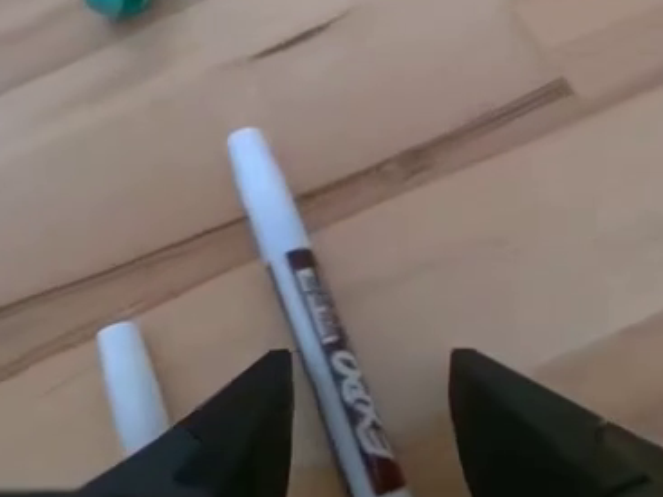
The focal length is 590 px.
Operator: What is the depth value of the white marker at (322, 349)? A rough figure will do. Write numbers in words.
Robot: Eleven centimetres
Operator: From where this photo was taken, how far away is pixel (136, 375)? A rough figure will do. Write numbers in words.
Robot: Twelve centimetres
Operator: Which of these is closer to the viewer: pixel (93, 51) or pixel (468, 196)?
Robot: Pixel (468, 196)
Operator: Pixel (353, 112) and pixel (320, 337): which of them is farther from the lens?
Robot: Pixel (353, 112)
